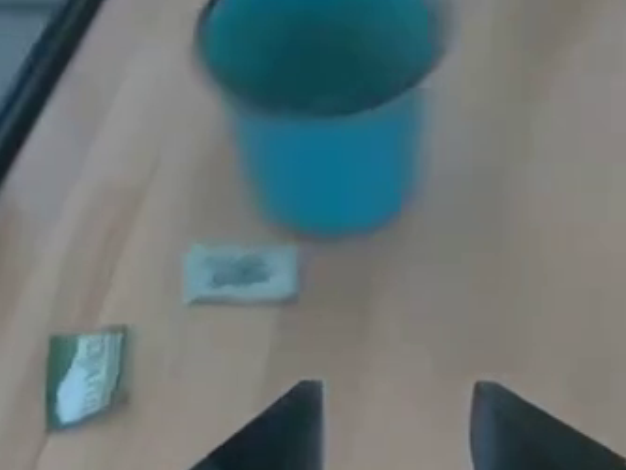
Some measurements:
Operator: In this image, how far are the gripper's fingertips from the small light-green packet? Answer in metres. Reply in plain English.
Robot: Close to 0.221 meters.
Operator: does the tool need to go right to center on the teal mug
Write 1 for yes and 0 for no.
Robot: 0
Operator: What's the image-vertical offset of the teal mug from the gripper's line in the wrist camera? Answer in metres. Reply in plain English.
Robot: That's 0.075 meters up, gripper frame.
Operator: Distance the end effector must still advance to come level with the teal mug? Answer in metres. Reply in plain English.
Robot: I'd say 0.241 meters.
